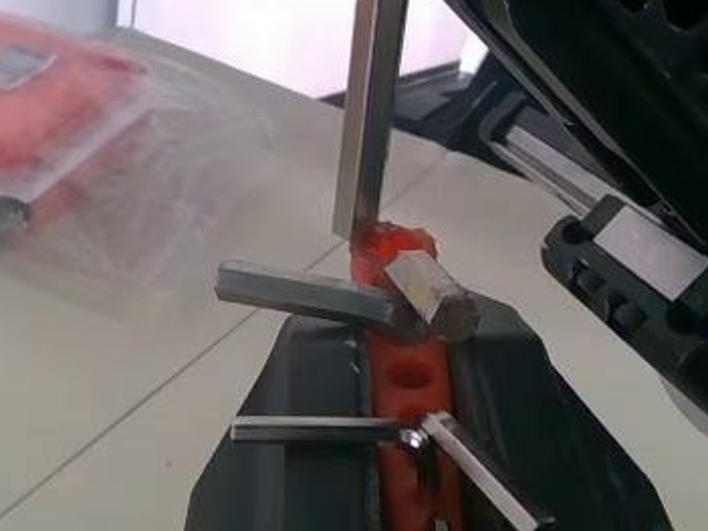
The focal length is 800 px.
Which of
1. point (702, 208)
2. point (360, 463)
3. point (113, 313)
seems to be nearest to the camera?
point (360, 463)

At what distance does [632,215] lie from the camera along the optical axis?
105 millimetres

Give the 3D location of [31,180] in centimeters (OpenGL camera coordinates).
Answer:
(-18.3, 4.8, -44.7)

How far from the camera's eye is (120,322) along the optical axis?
0.419 meters

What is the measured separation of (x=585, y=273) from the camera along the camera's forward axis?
111 millimetres

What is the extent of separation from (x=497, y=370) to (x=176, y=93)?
0.549 meters

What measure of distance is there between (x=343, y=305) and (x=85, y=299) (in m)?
0.376

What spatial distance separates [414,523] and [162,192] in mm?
486

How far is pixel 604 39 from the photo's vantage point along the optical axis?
72 mm

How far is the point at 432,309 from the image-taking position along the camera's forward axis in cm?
7.5

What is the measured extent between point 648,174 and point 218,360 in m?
0.350

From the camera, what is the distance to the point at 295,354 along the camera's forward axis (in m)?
0.074

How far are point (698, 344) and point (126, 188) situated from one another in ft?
1.501

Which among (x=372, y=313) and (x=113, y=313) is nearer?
(x=372, y=313)

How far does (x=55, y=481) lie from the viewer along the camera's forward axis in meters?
0.321

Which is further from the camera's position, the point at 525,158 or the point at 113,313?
the point at 113,313

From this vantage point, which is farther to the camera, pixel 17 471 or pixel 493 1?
pixel 17 471

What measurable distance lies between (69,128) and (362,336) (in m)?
0.455

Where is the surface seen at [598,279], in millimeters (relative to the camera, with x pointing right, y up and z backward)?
(33, -2, -110)

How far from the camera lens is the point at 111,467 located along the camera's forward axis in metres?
0.335

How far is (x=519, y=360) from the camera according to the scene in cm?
7.4

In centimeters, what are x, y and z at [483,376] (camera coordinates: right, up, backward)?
(1.1, -1.0, -7.2)

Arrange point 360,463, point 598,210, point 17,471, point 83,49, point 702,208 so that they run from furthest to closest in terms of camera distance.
point 83,49 > point 17,471 > point 598,210 > point 702,208 > point 360,463
